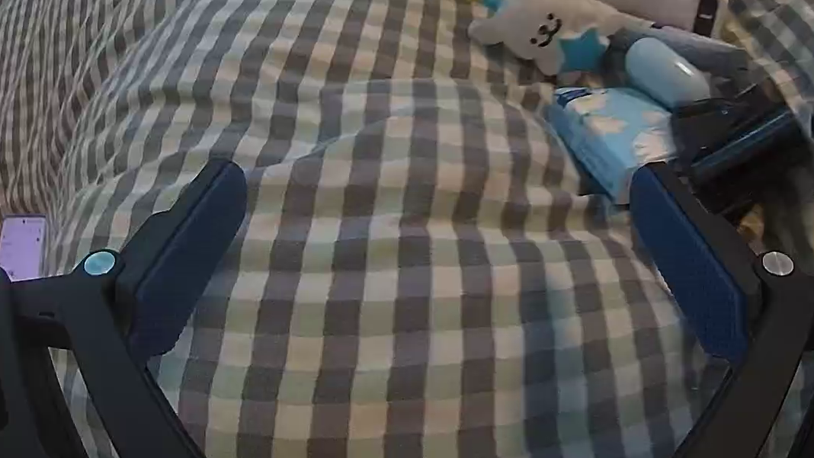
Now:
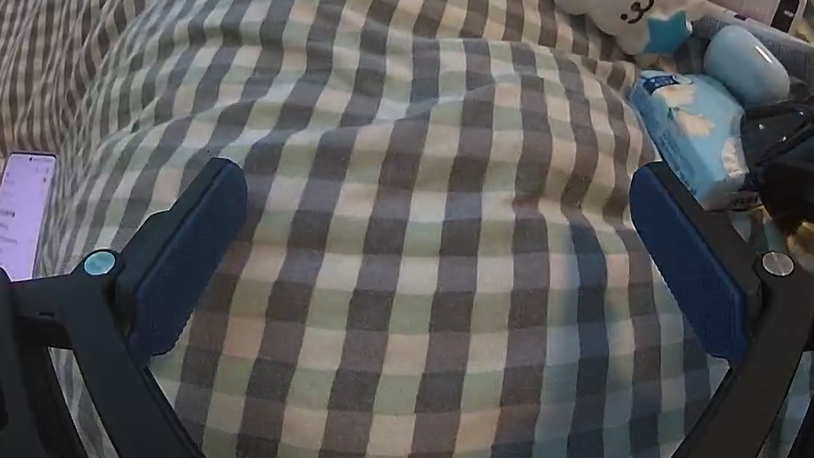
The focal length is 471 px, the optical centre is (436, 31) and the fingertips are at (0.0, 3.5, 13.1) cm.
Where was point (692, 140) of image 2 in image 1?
[605, 140]
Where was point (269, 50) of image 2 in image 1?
[201, 106]
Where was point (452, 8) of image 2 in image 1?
[362, 53]
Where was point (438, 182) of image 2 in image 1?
[334, 209]
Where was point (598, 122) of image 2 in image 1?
[494, 143]
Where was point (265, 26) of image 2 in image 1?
[197, 85]
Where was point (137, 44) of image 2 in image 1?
[100, 108]
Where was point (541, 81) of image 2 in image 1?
[437, 111]
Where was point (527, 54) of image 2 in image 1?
[429, 88]
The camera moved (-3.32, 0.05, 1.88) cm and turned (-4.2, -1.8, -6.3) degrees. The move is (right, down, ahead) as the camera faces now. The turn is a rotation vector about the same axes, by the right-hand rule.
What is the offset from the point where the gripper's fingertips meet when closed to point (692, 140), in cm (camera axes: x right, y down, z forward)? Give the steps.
Same point in image 1: (605, 140)
Lens distortion: too large to triangulate
Depth by eye ≈ 15.9 cm
Right of the camera ≈ 9.9 cm
Down from the camera ≈ 4.2 cm
From the fingertips = (right, down, depth) − fingertips = (9.9, 4.2, 15.9) − (0.0, 3.5, 13.1) = (9.9, 0.7, 2.8) cm
Between the fingers? no
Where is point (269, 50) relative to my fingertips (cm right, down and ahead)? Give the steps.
Same point in image 1: (201, 106)
Lens distortion: too large to triangulate
Depth by eye ≈ 15.9 cm
Right of the camera ≈ -5.9 cm
Down from the camera ≈ 0.7 cm
From the fingertips = (right, down, depth) − fingertips = (-5.9, 0.7, 15.9) − (0.0, 3.5, 13.1) = (-5.9, -2.8, 2.8) cm
Between the fingers? no
